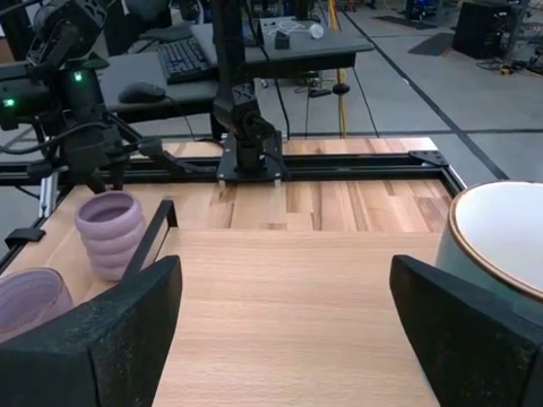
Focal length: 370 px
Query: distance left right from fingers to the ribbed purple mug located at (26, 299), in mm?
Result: left by 273mm
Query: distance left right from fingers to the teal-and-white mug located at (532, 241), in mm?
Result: right by 120mm
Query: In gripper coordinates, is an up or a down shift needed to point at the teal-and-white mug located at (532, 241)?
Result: down
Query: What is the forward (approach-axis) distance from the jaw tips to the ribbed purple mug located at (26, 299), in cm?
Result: 25.6cm
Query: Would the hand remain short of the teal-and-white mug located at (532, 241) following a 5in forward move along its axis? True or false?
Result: false
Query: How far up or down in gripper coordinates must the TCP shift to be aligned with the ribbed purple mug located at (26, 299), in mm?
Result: down by 191mm
